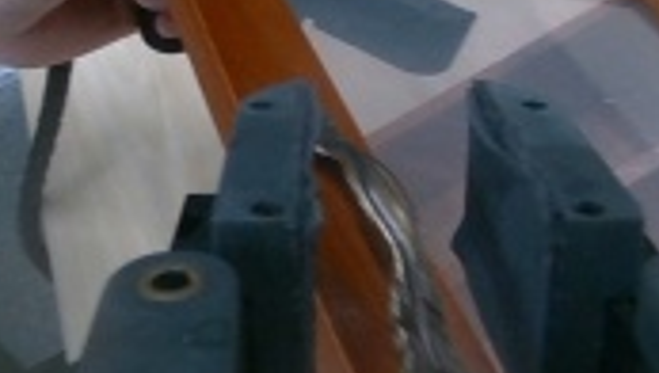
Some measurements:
depth of the frame rail at pixel [230, 1] (cm) = 18.0
distance from camera to the metal latch at pixel [409, 279] (cm) = 11.7
the point at [279, 154] z-depth (cm) = 9.0
more distant: the point at [375, 20] or the point at [375, 314] = point at [375, 20]
range the point at [504, 173] to the frame rail at pixel [230, 1] (cm) = 10.5
camera distance the point at [439, 9] minus the point at [504, 173] (cm) = 13.2
the point at [596, 196]/the point at [554, 47] closer to camera = point at [596, 196]
estimated 3D distance, the metal latch at pixel [409, 279] to the point at [596, 196] (cm) = 4.0
